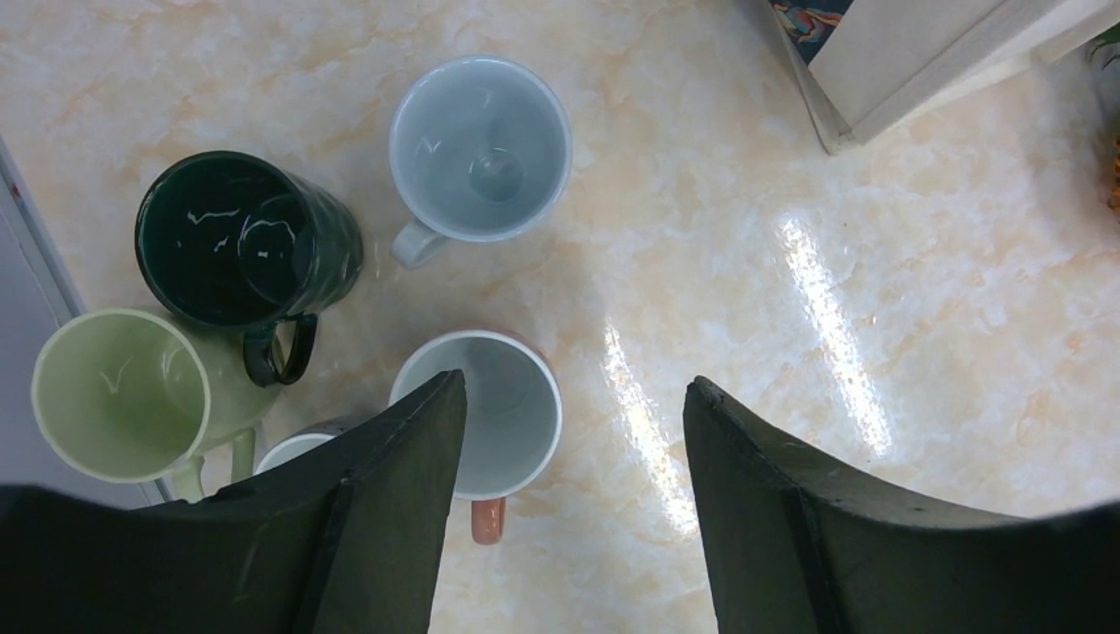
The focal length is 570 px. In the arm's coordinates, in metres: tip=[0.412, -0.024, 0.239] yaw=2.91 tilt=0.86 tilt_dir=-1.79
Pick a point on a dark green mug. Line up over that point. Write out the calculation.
Dark green mug: pixel (246, 237)
Spot straight below the gripper: (572, 345)
Gap right in the image ~ -0.203 m
Gap up in the image ~ 0.068 m
Image right, in the arm's axes = (cos(yaw), sin(yaw)) = (cos(2.91), sin(2.91)) = (-0.973, 0.230)
Image up, in the arm's axes = (-sin(yaw), cos(yaw)) = (-0.230, -0.973)
Move = gap right * image right + gap up * image up = -0.203 * (-0.973, 0.230) + 0.068 * (-0.230, -0.973) = (0.182, -0.113) m
Goal = tip + move = (0.412, -0.024) + (0.182, -0.113) = (0.594, -0.137) m
Distance to move = sqrt(0.182**2 + (-0.113)**2) = 0.214 m
Already lined up (within 0.02 m)? 0.214 >= 0.02, so no
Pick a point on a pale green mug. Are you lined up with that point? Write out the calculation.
Pale green mug: pixel (145, 395)
Spot straight below the gripper: (572, 345)
Gap right in the image ~ -0.254 m
Gap up in the image ~ -0.028 m
Image right, in the arm's axes = (cos(yaw), sin(yaw)) = (cos(2.91), sin(2.91)) = (-0.973, 0.230)
Image up, in the arm's axes = (-sin(yaw), cos(yaw)) = (-0.230, -0.973)
Move = gap right * image right + gap up * image up = -0.254 * (-0.973, 0.230) + (-0.028) * (-0.230, -0.973) = (0.254, -0.031) m
Goal = tip + move = (0.412, -0.024) + (0.254, -0.031) = (0.666, -0.055) m
Distance to move = sqrt(0.254**2 + (-0.031)**2) = 0.256 m
Lined up (within 0.02 m)? 0.256 >= 0.02, so no
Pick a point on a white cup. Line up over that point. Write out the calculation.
White cup: pixel (480, 135)
Spot straight below the gripper: (572, 345)
Gap right in the image ~ -0.052 m
Gap up in the image ~ 0.120 m
Image right, in the arm's axes = (cos(yaw), sin(yaw)) = (cos(2.91), sin(2.91)) = (-0.973, 0.230)
Image up, in the arm's axes = (-sin(yaw), cos(yaw)) = (-0.230, -0.973)
Move = gap right * image right + gap up * image up = -0.052 * (-0.973, 0.230) + 0.120 * (-0.230, -0.973) = (0.023, -0.129) m
Goal = tip + move = (0.412, -0.024) + (0.023, -0.129) = (0.435, -0.153) m
Distance to move = sqrt(0.023**2 + (-0.129)**2) = 0.131 m
Already lined up (within 0.02 m)? 0.131 >= 0.02, so no
